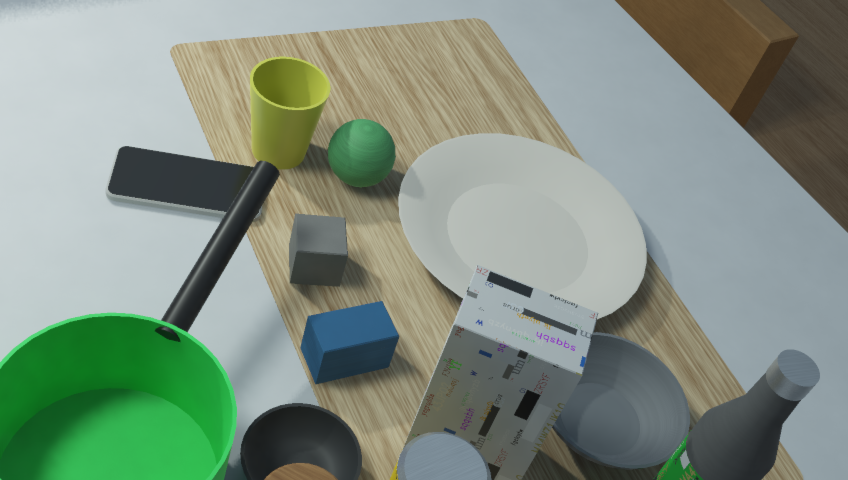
ok so the box @ 506,370 and the ball, which one is further away from the camera in this shot
[1] the ball [2] the box
1
Teleop here, how wide is the cube @ 317,250 so I can set the jaws?
[1] 3.0 cm [2] 5.3 cm [3] 1.7 cm
2
Would the ball go between two walls 3.1 cm apart?
[1] No [2] Yes
1
